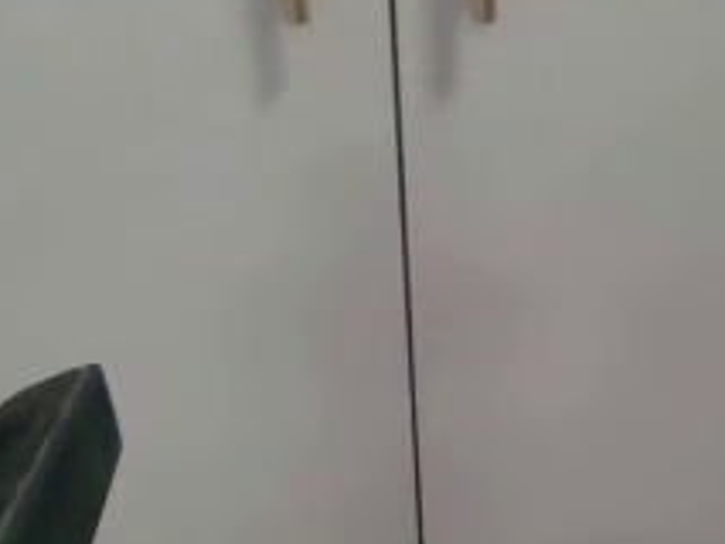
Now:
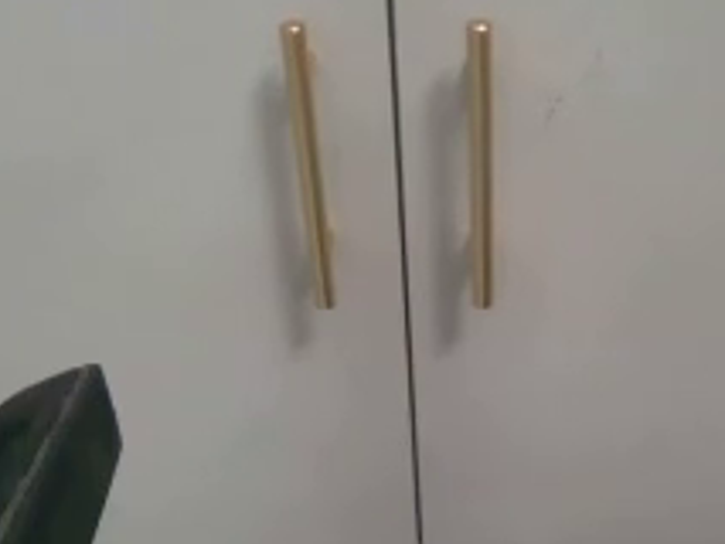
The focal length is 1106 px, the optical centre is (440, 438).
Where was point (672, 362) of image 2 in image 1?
[700, 120]
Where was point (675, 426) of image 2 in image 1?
[703, 207]
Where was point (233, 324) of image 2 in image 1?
[190, 62]
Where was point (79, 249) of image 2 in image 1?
out of view
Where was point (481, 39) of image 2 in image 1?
out of view
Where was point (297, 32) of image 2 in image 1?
out of view
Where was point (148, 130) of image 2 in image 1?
out of view
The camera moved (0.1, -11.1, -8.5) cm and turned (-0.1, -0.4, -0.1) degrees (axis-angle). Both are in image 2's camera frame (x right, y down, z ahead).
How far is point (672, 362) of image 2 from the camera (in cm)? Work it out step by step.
Same point in image 1: (700, 120)
Lens distortion: small
Without the rotation = (700, 120) rotated by (0.1, 0.4, 0.1) degrees = (709, 118)
Shift in y = 118 - 362 = -244 px
Pixels from centre = 118 - 438 = -320 px
Depth = (focal length * move down - pixels from centre * move ahead) / shift = (1106 * (-11.1) - (-320) * (-8.5)) / (-244) = (-12276.6 - 2720) / (-244) = -14996.6 / (-244) = 61.5 cm
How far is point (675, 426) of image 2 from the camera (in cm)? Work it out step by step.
Same point in image 1: (703, 207)
Lens distortion: small
Without the rotation = (703, 207) rotated by (0.1, 0.4, 0.1) degrees = (712, 205)
Shift in y = 205 - 426 = -221 px
Pixels from centre = 205 - 438 = -233 px
Depth = (focal length * move down - pixels from centre * move ahead) / shift = (1106 * (-11.1) - (-233) * (-8.5)) / (-221) = (-12276.6 - 1980.5) / (-221) = -14257.1 / (-221) = 64.5 cm
